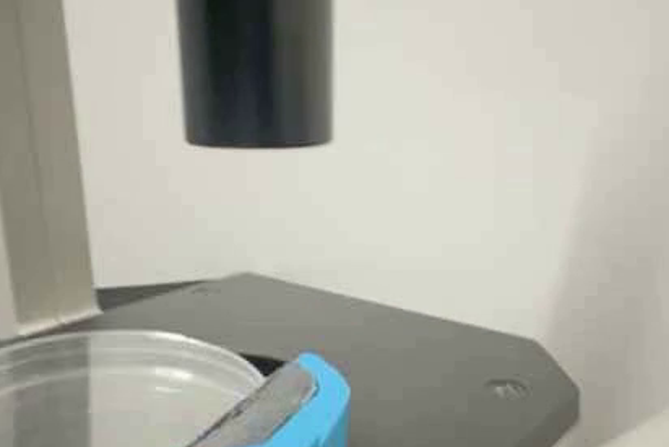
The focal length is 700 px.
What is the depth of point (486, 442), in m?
0.191
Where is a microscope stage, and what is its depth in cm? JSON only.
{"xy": [424, 389], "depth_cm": 22.4}
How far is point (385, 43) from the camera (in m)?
0.412
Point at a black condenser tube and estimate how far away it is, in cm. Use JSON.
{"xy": [252, 25], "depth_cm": 19.0}
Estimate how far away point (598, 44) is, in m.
0.346
